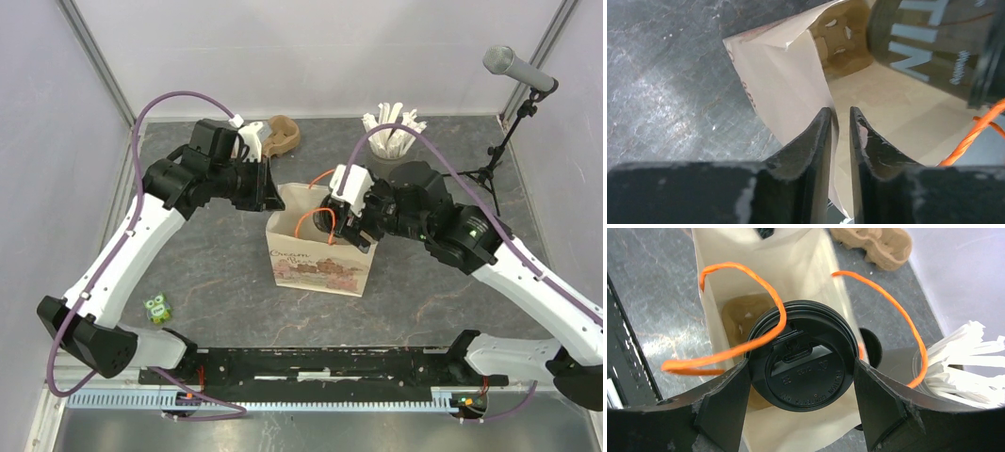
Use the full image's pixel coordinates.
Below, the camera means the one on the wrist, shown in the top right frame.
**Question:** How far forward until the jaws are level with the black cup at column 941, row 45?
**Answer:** about 4.6 cm

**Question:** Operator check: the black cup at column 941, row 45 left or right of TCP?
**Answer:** right

